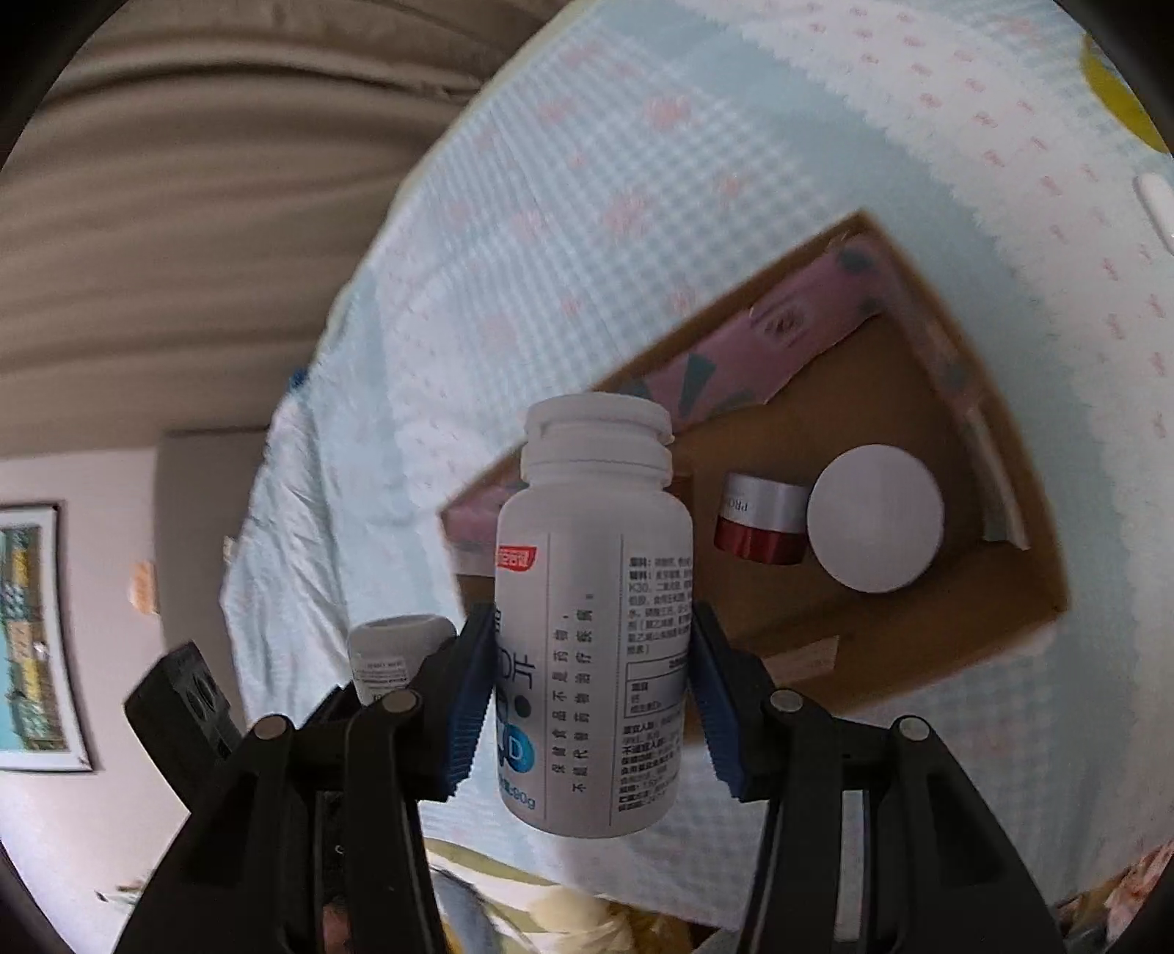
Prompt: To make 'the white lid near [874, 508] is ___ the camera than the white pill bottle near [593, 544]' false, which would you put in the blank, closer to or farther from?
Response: Closer to.

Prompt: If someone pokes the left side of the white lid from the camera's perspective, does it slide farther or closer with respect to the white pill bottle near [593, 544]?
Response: Farther.

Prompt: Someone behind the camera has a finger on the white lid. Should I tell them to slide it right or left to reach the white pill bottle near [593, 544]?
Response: Left.

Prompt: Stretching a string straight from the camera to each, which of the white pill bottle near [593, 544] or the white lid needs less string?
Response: The white pill bottle.

